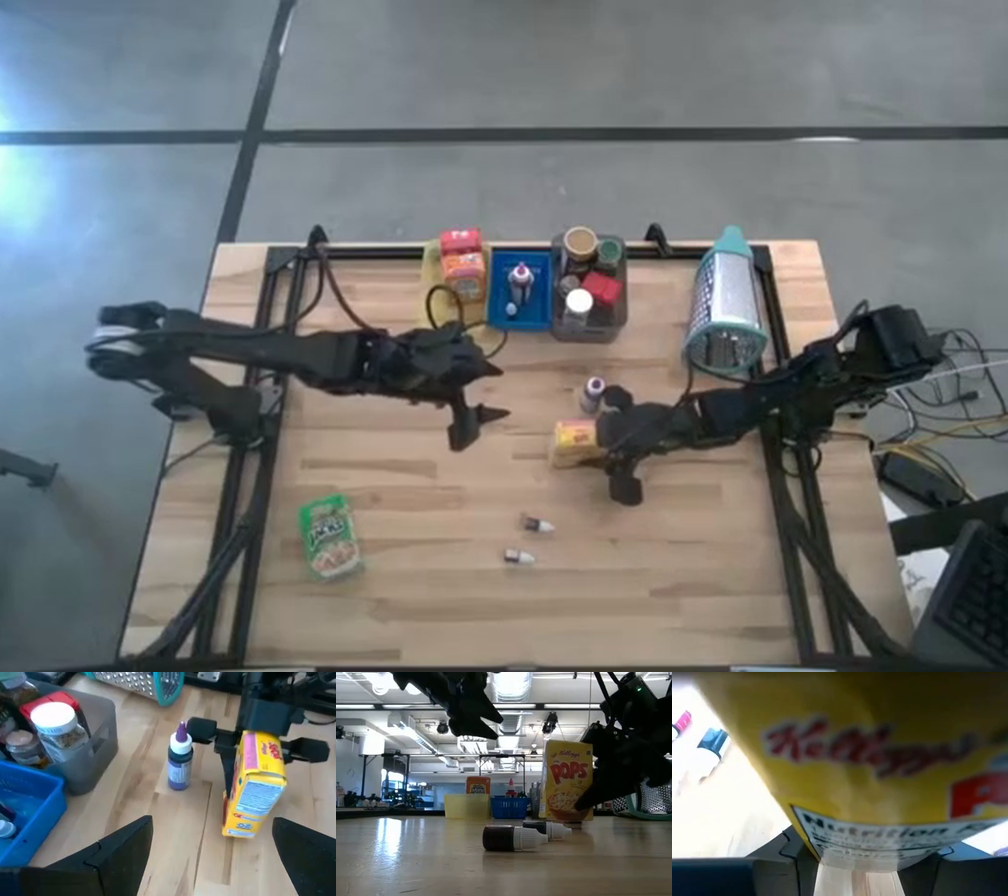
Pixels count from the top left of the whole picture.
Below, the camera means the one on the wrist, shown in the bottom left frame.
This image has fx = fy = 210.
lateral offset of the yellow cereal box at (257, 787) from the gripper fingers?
Something like 4.8 cm to the right.
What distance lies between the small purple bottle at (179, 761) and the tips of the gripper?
That's about 16.9 cm.
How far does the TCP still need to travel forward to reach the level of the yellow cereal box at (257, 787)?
It's 8.7 cm.
